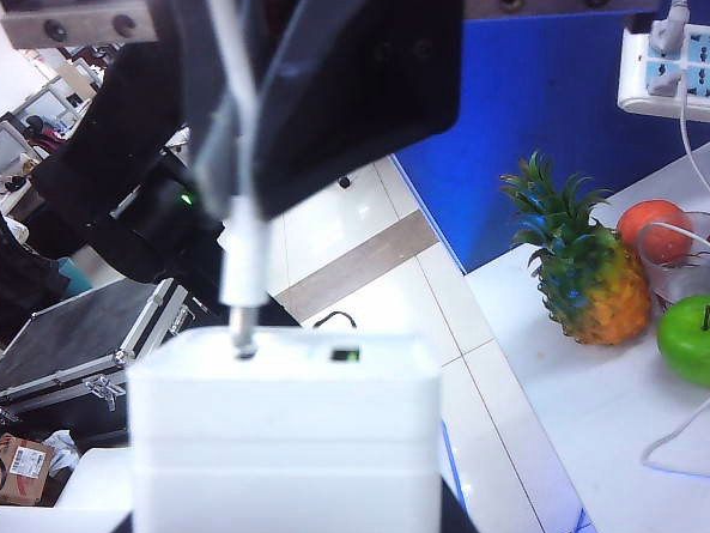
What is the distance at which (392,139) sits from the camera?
0.14 metres

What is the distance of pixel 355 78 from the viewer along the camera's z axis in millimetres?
134

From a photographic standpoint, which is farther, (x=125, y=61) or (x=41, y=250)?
(x=41, y=250)

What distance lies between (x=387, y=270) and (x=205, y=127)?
210.7 centimetres

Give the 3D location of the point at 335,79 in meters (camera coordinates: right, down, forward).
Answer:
(-0.004, -0.039, 0.115)

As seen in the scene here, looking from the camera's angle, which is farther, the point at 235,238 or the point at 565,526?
the point at 565,526

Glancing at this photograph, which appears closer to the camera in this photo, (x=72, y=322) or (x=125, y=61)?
(x=125, y=61)

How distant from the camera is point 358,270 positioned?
2.31 m

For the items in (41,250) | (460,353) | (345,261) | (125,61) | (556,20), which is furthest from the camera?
(41,250)

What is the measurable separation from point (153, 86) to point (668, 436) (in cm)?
50.2

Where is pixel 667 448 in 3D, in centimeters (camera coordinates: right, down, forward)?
(27.6, 16.1, 48.4)

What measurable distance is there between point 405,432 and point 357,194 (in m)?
2.75

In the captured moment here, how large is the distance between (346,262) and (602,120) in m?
1.76

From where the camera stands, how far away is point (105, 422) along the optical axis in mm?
1892

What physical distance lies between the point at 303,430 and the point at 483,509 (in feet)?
4.52

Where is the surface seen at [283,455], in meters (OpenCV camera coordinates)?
(-0.010, 0.027, 0.078)

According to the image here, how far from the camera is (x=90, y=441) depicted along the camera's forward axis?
1.97 meters

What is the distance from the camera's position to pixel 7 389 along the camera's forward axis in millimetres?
1878

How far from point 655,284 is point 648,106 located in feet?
0.64

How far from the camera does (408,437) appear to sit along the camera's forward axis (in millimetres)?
79

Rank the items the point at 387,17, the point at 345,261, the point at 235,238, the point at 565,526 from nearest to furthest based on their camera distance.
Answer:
the point at 235,238, the point at 387,17, the point at 565,526, the point at 345,261

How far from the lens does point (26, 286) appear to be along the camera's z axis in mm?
2839

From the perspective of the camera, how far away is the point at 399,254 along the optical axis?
2219 mm
